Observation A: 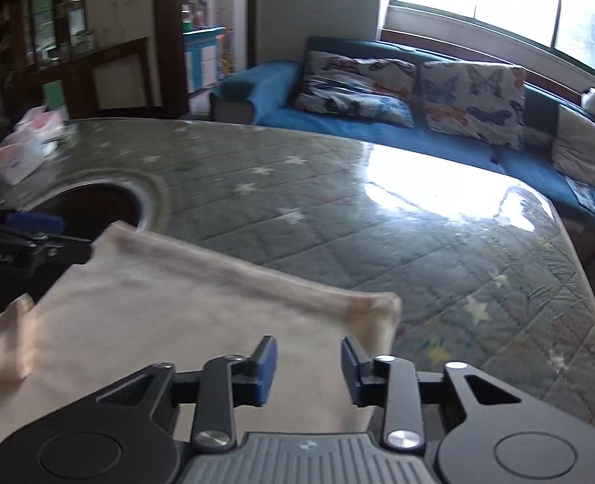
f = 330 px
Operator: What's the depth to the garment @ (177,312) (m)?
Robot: The distance from the camera to the garment @ (177,312) is 0.23 m.
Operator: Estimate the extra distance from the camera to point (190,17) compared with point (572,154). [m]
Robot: Measured from the camera, point (190,17) sits behind point (572,154) by 1.58 m.
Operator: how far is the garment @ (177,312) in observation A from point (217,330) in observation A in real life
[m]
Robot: Measured point to point, point (217,330) in observation A and the garment @ (177,312) in observation A are 0.04 m apart.
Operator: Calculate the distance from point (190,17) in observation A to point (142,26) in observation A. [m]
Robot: Point (190,17) in observation A and point (142,26) in observation A sit about 1.31 m from each other.
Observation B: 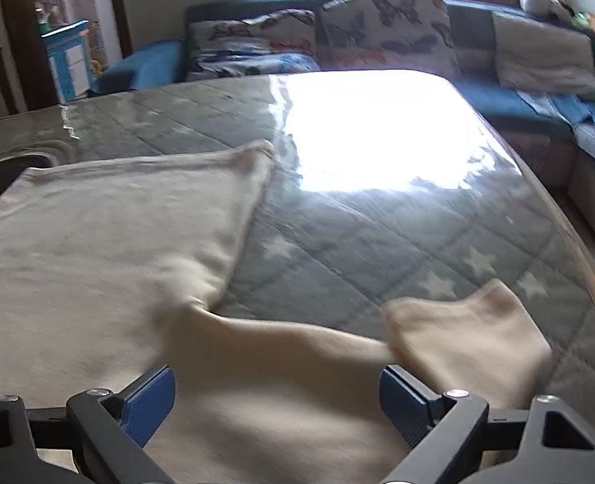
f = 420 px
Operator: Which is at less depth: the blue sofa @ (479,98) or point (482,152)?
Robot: Of point (482,152) and the blue sofa @ (479,98), the one nearer the lens is point (482,152).
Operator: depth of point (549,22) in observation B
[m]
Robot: The distance between the lens and point (549,22) in observation B is 1.64 m.
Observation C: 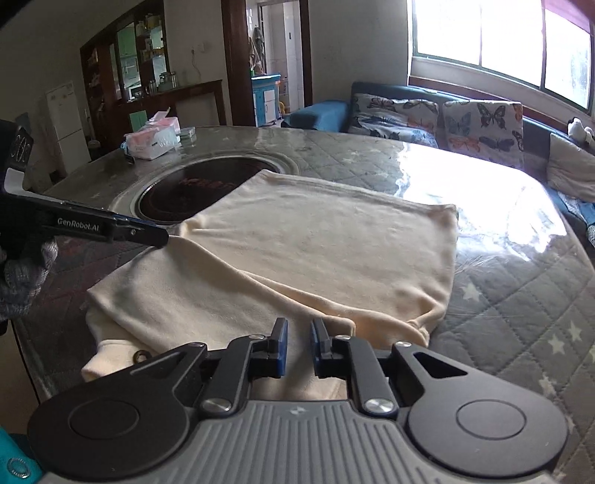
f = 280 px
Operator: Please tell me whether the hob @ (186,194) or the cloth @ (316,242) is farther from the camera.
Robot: Out of the hob @ (186,194) and the cloth @ (316,242), the one further from the camera is the hob.
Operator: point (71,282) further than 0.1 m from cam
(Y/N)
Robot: Y
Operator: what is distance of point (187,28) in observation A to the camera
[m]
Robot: From the lens, point (187,28) in observation A is about 2.67 m away.
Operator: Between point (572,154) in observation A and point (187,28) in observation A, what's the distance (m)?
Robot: Point (572,154) in observation A and point (187,28) in observation A sit about 3.43 m from each other.
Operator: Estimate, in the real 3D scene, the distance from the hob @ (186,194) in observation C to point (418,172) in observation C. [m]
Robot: As the crow flies, the hob @ (186,194) in observation C to point (418,172) in observation C is 0.37 m.
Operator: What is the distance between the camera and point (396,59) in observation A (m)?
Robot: The camera is separated from point (396,59) in observation A by 1.55 m.
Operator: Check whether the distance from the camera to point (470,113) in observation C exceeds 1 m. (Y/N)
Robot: Y
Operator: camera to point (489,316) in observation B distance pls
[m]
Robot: Point (489,316) in observation B sits 0.18 m from the camera.
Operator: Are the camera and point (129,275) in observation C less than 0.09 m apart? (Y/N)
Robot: N
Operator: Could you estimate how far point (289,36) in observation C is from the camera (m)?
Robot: The photo places point (289,36) in observation C at a depth of 3.31 m.
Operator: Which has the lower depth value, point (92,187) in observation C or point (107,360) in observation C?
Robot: Between point (92,187) in observation C and point (107,360) in observation C, the one that comes first in depth is point (107,360) in observation C.
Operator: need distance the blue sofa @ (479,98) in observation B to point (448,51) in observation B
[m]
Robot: Taking depth into account, the blue sofa @ (479,98) in observation B and point (448,51) in observation B are 0.38 m apart.
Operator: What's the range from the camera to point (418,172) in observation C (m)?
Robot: In camera coordinates, point (418,172) in observation C has a depth of 0.41 m.
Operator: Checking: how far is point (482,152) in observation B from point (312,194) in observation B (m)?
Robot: The direct distance between point (482,152) in observation B and point (312,194) in observation B works out to 0.18 m.
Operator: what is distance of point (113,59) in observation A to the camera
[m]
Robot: Seen from the camera, point (113,59) in observation A lies at a depth of 1.81 m.
